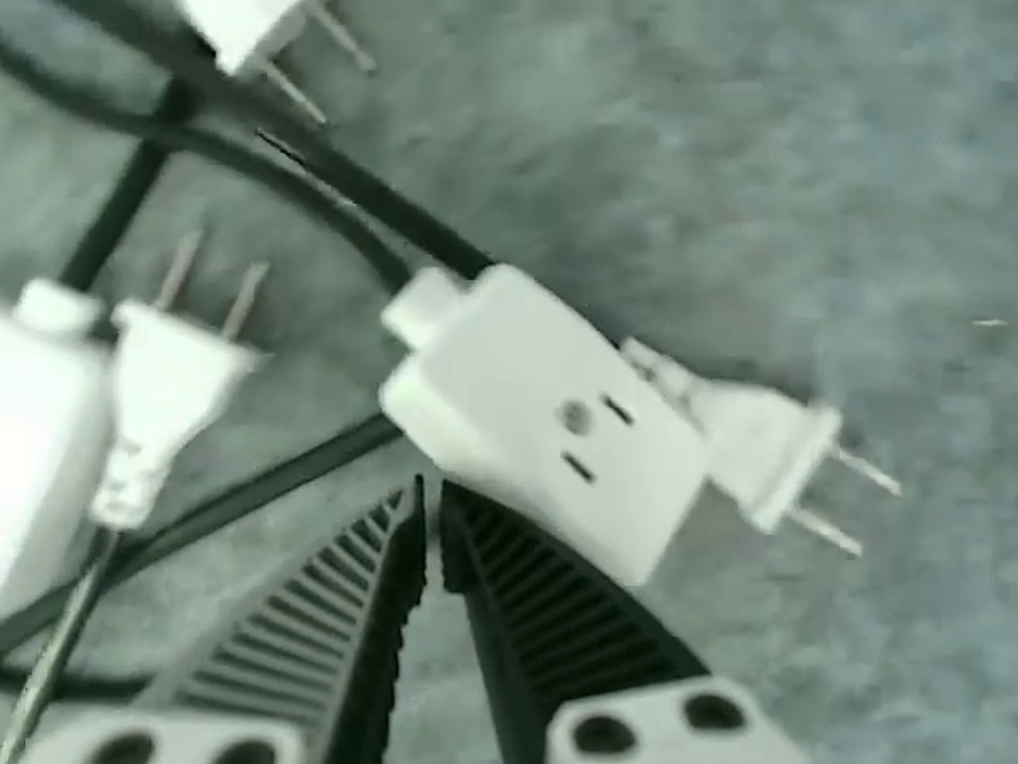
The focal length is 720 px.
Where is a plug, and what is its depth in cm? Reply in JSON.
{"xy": [511, 390], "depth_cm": 10.8}
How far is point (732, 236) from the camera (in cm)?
13.0
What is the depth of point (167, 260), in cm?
13.4
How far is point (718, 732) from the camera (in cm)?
7.3
